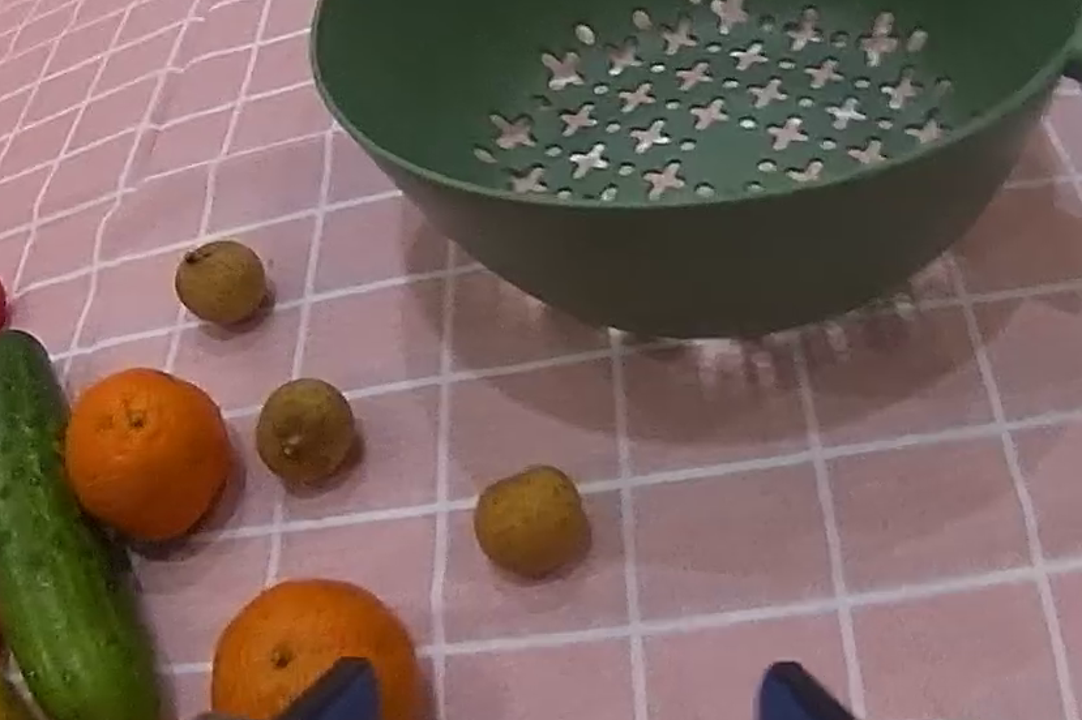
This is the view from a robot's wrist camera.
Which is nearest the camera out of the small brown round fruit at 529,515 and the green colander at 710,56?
the small brown round fruit

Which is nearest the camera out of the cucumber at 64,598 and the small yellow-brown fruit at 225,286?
the cucumber

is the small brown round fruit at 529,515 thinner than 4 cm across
yes

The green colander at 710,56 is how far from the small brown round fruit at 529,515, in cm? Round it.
18 cm

